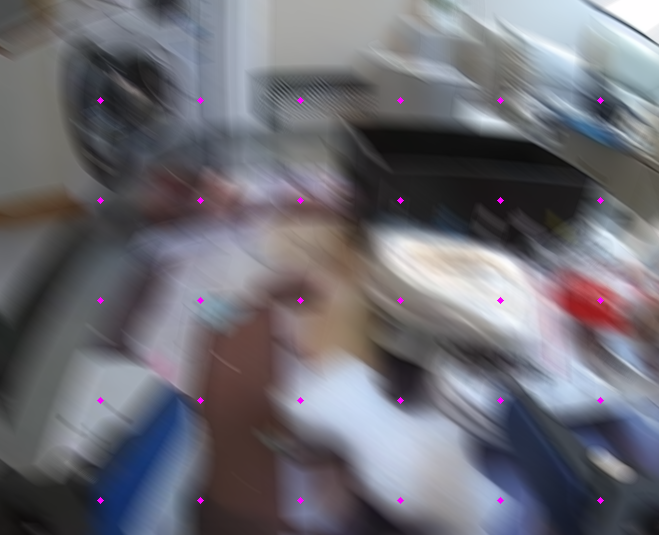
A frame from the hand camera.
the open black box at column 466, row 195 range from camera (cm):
20.2
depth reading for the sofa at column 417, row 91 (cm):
99.7
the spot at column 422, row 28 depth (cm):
139.7
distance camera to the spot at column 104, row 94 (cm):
100.5
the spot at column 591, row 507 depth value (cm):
4.7
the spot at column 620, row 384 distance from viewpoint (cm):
13.6
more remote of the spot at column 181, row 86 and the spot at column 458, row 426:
spot at column 181, row 86
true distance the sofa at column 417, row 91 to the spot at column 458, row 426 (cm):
108.0
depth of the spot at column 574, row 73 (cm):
120.8
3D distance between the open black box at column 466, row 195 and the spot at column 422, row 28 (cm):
164.1
